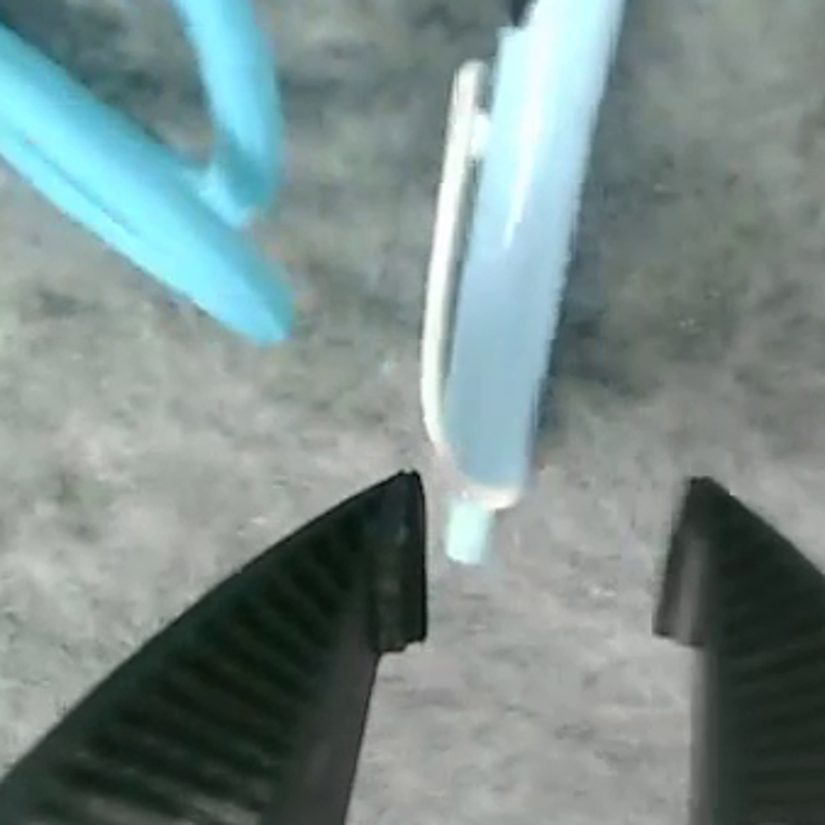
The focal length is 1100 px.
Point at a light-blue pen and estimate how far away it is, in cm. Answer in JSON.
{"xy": [535, 123], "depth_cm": 11.2}
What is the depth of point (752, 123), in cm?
11.7
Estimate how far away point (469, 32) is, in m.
0.112
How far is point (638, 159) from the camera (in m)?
0.119
